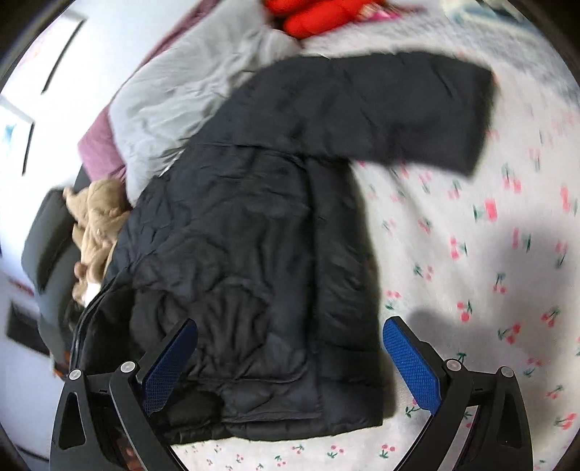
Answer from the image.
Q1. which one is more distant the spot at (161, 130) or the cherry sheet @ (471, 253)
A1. The spot at (161, 130), it's more distant.

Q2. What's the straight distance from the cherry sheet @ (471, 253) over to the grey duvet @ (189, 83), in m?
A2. approx 0.848 m

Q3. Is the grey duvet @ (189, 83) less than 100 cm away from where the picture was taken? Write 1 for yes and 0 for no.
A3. 1

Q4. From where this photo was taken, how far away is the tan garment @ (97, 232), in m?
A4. Approximately 0.646 m.

